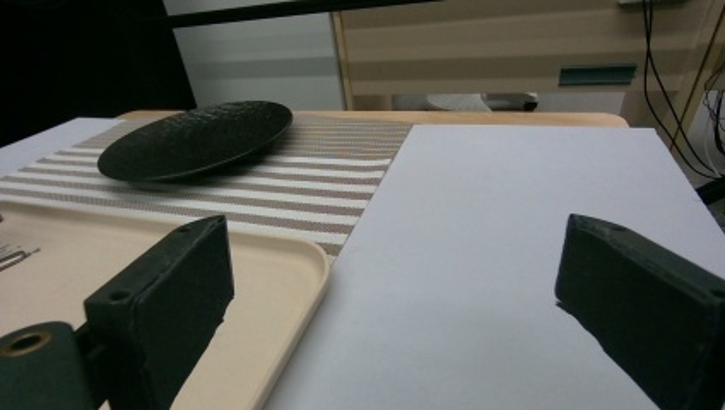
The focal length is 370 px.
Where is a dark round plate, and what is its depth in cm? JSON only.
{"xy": [195, 140], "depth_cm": 43.6}
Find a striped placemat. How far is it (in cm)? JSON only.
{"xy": [298, 193], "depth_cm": 31.9}
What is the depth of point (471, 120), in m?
0.451
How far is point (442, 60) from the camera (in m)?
1.360
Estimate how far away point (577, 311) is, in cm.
9.1
